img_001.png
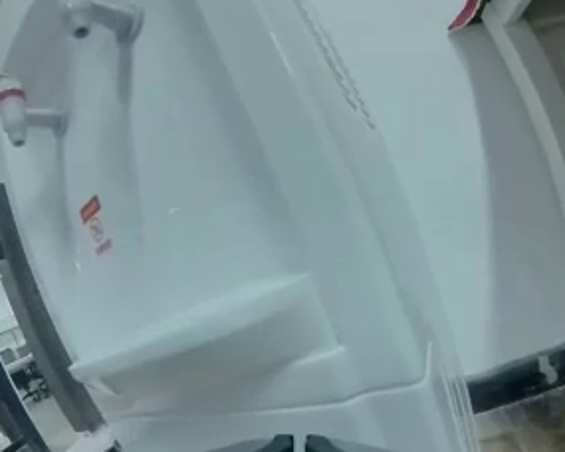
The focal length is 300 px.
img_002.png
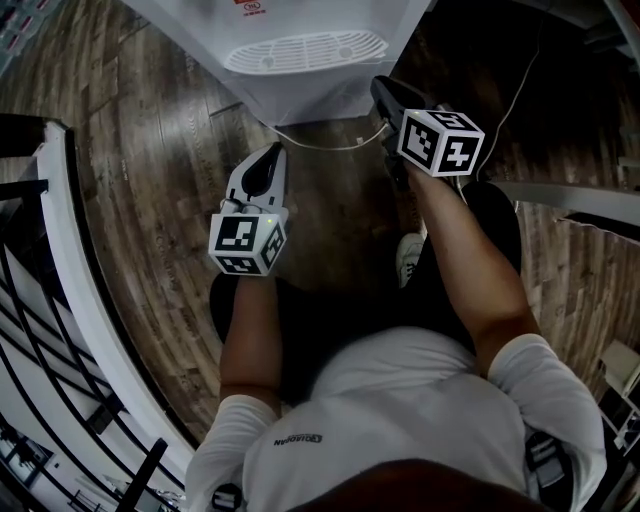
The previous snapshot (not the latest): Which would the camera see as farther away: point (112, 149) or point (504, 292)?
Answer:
Point (504, 292) is more distant.
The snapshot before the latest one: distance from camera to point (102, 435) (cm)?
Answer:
The depth is 96.1 centimetres.
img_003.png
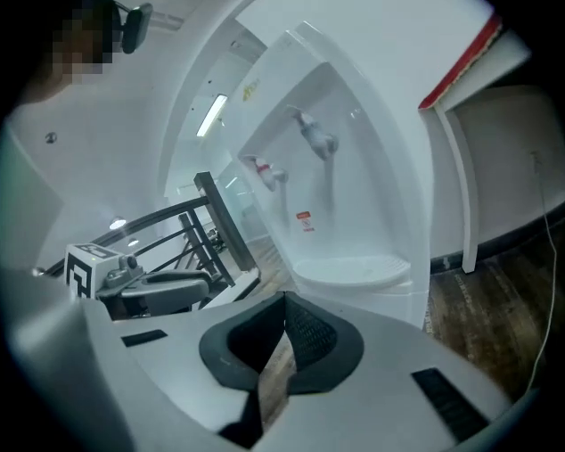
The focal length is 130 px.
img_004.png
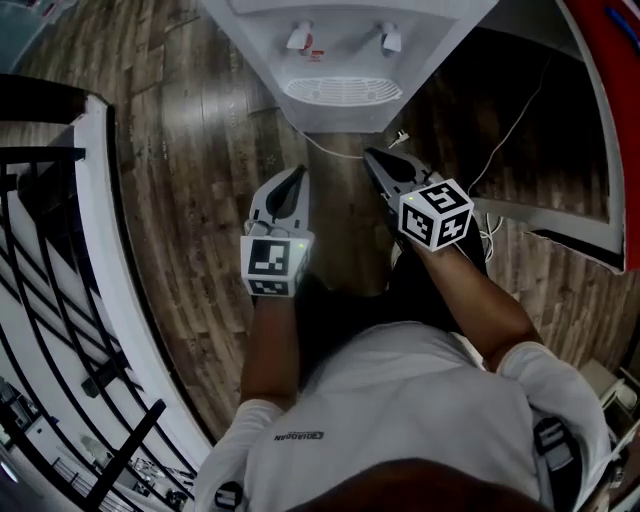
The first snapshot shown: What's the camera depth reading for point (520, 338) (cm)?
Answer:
43.5 centimetres or so.
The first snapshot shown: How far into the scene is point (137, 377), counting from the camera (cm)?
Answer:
The camera is 17.5 centimetres from point (137, 377).
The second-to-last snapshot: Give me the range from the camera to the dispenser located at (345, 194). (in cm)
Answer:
It's about 19.7 centimetres away.
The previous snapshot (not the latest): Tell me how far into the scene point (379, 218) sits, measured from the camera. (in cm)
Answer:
Roughly 17.6 centimetres.
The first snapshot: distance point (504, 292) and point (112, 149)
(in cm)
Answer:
59.9 centimetres or so.
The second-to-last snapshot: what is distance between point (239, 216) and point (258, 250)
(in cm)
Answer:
Around 194.6 centimetres, point to point.
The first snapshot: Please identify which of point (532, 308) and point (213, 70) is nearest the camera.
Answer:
Point (213, 70) is closer to the camera.
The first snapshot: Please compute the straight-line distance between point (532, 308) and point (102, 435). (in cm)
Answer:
Approximately 152.9 centimetres.
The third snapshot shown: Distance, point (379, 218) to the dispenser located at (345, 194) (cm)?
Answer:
Somewhere around 6.4 centimetres.
